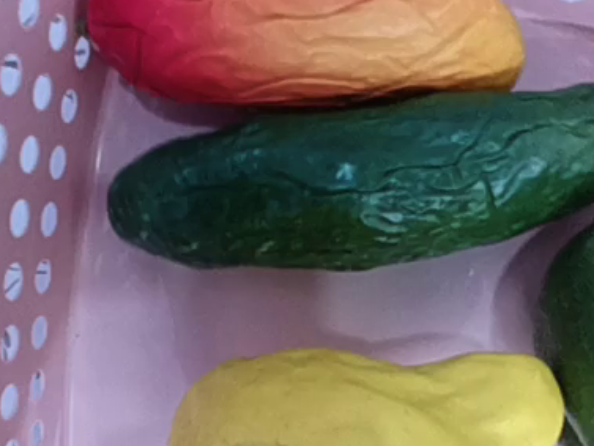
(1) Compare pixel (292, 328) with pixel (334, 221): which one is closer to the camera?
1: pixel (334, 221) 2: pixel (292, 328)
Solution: 1
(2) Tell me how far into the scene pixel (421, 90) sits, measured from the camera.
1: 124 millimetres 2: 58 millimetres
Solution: 1
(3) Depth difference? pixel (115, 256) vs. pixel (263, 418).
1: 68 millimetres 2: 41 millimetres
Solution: 1
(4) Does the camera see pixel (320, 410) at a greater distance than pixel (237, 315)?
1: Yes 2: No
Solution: 2
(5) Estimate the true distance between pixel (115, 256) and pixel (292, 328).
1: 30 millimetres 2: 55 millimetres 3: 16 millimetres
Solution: 2
